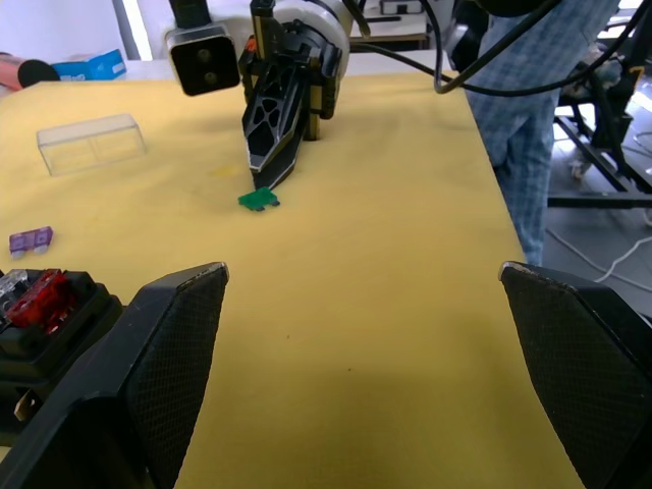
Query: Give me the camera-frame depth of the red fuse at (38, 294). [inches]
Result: Approximately 4.4 inches.
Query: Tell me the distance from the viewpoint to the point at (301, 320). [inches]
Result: Approximately 5.6 inches.
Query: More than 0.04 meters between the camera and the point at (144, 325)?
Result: Yep.
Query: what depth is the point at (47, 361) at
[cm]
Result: Approximately 10.9 centimeters.
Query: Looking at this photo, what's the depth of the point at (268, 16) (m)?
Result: Approximately 0.225 meters.
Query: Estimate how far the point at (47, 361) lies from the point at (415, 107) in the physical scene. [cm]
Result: Approximately 31.5 centimeters.
